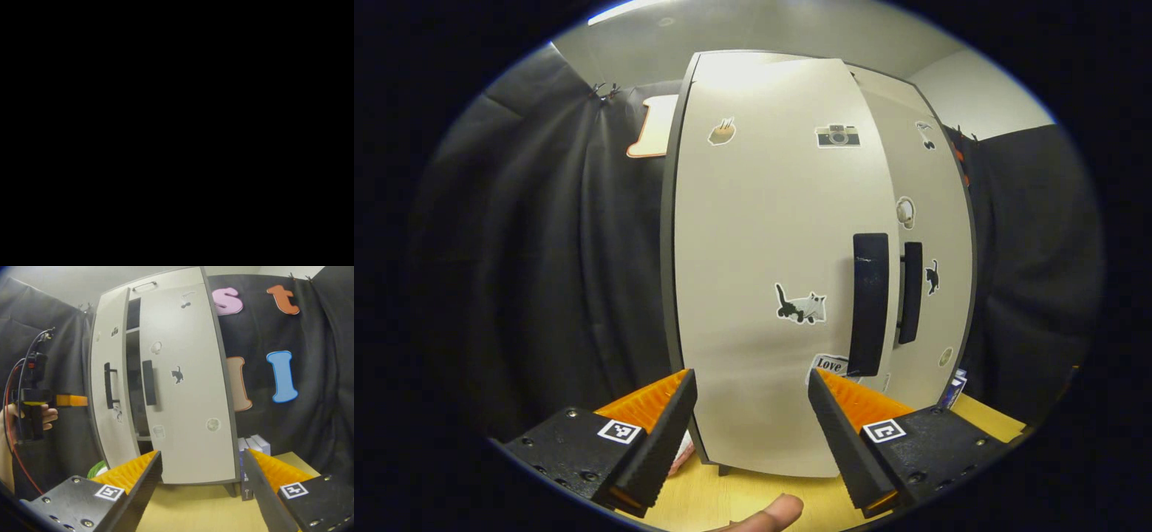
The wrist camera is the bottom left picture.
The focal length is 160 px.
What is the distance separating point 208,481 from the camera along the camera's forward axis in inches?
18.43

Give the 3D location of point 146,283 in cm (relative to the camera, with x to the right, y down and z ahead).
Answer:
(-16.5, -57.0, 51.5)

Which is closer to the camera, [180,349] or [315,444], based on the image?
[180,349]

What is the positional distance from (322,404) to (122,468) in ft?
3.362

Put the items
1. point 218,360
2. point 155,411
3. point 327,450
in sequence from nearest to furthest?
point 218,360 → point 155,411 → point 327,450

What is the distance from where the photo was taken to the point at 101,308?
57.4 cm

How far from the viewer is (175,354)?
47.5cm

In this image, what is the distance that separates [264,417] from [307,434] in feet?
1.112

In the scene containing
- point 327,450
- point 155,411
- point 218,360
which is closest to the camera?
point 218,360

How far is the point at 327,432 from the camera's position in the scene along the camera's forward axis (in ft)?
2.093

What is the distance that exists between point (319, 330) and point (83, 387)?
1.470m

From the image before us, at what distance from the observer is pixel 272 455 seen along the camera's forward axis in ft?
2.530

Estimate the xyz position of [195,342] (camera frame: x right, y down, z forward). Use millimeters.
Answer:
(53, -195, 454)

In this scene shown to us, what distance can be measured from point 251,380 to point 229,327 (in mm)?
354

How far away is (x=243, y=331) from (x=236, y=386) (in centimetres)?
34.1

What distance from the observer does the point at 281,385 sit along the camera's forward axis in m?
0.709

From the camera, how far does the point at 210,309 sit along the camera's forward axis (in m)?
0.437

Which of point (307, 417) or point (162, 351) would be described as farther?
point (307, 417)

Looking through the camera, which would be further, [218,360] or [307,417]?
[307,417]

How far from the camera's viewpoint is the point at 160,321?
0.492 m

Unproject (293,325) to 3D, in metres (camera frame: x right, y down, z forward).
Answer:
(0.653, -0.469, 0.624)

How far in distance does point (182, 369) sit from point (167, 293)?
1.212ft

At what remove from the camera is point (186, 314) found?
0.460 meters
